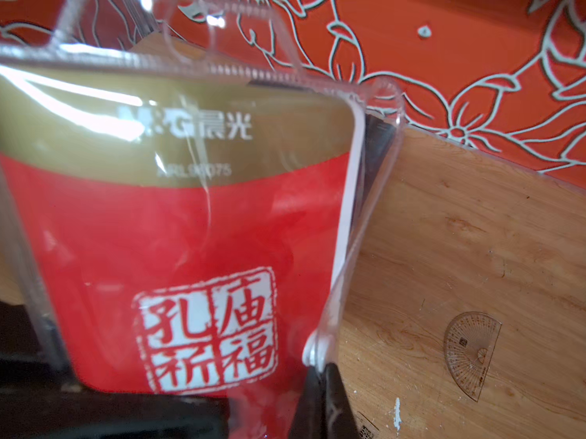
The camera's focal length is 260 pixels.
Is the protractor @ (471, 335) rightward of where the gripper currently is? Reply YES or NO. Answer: YES
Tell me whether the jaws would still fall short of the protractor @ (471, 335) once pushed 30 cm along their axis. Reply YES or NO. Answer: NO
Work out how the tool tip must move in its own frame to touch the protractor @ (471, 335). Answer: right 18.5 cm, then down 17.3 cm, then forward 18.1 cm
